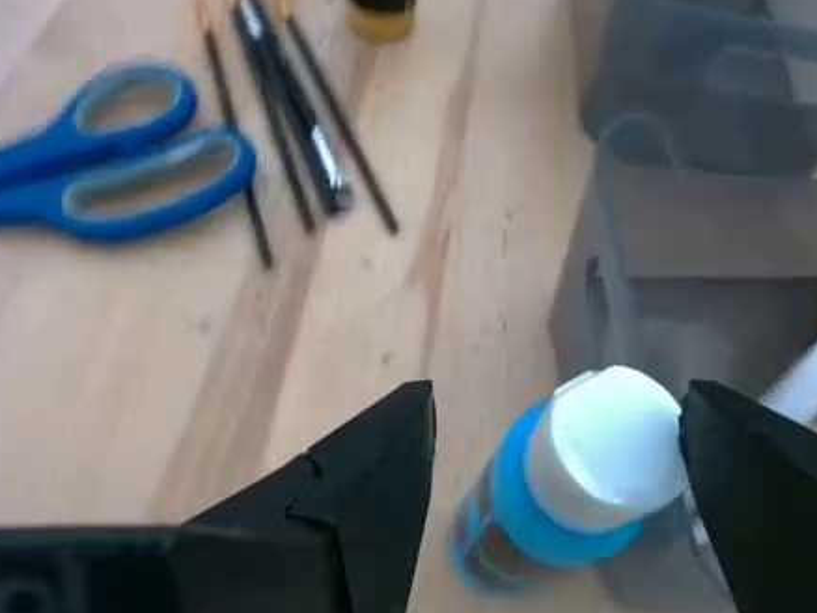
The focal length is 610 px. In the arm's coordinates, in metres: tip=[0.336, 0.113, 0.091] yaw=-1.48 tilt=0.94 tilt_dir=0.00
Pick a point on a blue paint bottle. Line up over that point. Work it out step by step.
Blue paint bottle: at (573, 468)
Going straight down, the gripper lands at: (556, 405)
Error right in the image ≈ 0.003 m
Error up in the image ≈ -0.012 m
Image right, in the arm's axes = (cos(yaw), sin(yaw)) = (cos(-1.48), sin(-1.48)) = (0.091, -0.996)
Image up, in the arm's axes = (-sin(yaw), cos(yaw)) = (0.996, 0.091)
Move = error right × image right + error up × image up = 0.003 × (0.091, -0.996) + (-0.012) × (0.996, 0.091) = (-0.012, -0.004) m
Goal = tip + move = (0.336, 0.113) + (-0.012, -0.004) = (0.324, 0.109) m
Distance to move = √((-0.012)² + (-0.004)²) = 0.013 m
Lined up already (within 0.02 m)? 0.013 < 0.02, so yes
